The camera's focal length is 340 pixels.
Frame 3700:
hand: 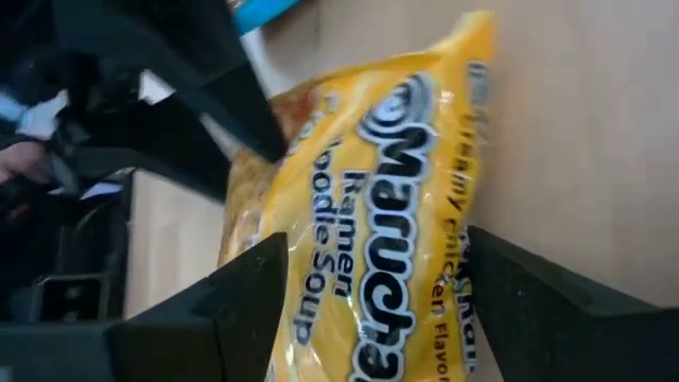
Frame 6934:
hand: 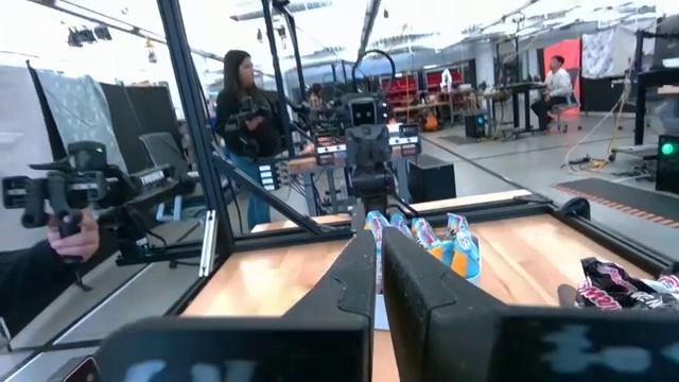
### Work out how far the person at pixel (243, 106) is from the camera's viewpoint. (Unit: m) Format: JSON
{"value_m": 2.078}

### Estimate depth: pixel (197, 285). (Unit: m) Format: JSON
{"value_m": 0.653}

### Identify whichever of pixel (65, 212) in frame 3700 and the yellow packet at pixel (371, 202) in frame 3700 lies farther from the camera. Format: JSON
{"value": "pixel (65, 212) in frame 3700"}

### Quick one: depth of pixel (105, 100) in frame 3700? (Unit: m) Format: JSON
{"value_m": 0.157}

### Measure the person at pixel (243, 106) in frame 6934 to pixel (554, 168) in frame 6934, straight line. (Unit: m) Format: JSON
{"value_m": 3.506}

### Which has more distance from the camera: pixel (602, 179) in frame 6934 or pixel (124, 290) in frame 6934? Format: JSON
{"value": "pixel (602, 179) in frame 6934"}

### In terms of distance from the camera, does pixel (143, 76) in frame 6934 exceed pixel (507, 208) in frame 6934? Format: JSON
{"value": true}

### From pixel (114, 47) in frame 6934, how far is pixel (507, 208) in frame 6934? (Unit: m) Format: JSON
{"value_m": 4.029}

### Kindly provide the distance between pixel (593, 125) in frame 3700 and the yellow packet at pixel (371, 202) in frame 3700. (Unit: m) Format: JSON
{"value_m": 0.063}

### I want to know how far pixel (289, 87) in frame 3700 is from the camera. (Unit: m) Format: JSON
{"value_m": 0.180}

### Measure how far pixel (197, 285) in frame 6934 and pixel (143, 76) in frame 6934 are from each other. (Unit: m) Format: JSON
{"value_m": 3.790}

